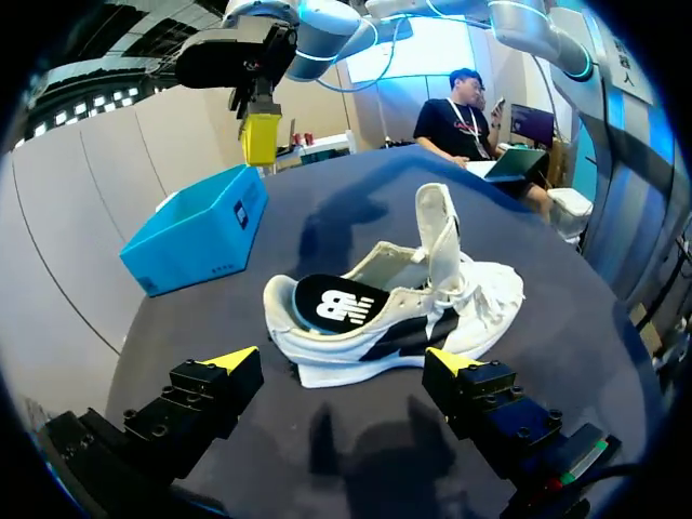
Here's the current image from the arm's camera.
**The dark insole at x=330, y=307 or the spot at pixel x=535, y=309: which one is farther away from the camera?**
The spot at pixel x=535, y=309.

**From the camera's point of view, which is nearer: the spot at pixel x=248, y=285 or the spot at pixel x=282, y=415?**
The spot at pixel x=282, y=415.

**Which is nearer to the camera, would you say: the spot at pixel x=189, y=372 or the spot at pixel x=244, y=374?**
The spot at pixel x=189, y=372.

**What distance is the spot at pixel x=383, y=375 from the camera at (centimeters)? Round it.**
22 centimetres.

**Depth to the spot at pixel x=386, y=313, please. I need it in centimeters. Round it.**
17 centimetres.

